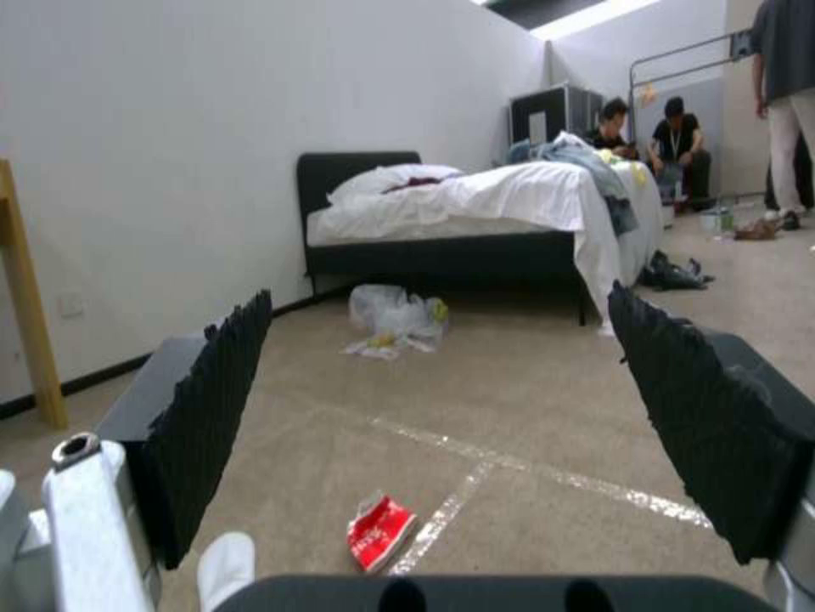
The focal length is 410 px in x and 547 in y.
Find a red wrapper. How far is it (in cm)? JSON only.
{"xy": [380, 531], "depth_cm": 84.3}
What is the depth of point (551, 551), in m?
0.778
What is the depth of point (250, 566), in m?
0.828
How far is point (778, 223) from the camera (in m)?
3.160
